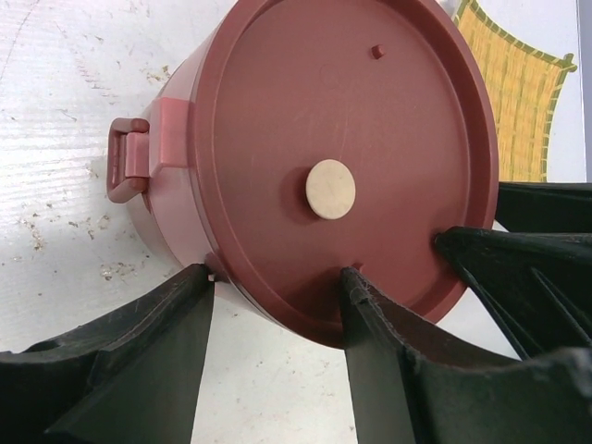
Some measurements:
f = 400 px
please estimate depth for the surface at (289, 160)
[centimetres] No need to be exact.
It's about 14 cm away.
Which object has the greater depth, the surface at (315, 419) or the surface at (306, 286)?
The surface at (315, 419), I'd say.
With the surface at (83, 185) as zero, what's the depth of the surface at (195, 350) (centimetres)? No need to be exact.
About -13 cm.
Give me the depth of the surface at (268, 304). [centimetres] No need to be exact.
It's roughly 13 cm from the lens.
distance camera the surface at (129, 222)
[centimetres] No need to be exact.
Depth: 26 cm.
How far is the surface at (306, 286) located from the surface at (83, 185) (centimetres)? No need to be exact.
Around 18 cm, point to point.
